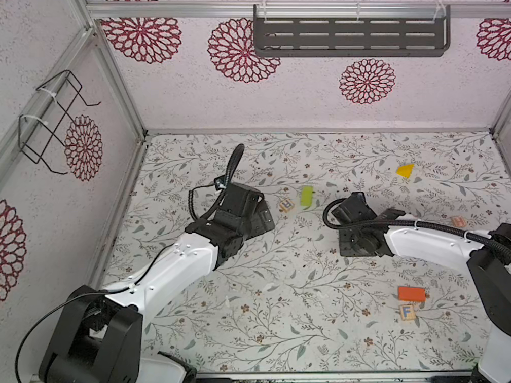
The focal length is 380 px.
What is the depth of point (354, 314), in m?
0.866
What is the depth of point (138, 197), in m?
1.087
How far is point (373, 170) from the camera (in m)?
1.139
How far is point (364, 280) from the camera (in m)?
0.917
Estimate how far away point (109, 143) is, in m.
1.111
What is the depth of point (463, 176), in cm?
112.6
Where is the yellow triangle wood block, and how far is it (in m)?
(407, 170), 1.121 m
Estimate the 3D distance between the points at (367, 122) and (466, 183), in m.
0.367
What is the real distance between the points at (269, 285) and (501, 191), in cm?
71.5
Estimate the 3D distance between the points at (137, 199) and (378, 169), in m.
0.711
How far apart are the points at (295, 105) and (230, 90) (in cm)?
20.9
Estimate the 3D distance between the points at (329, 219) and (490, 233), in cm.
34.4
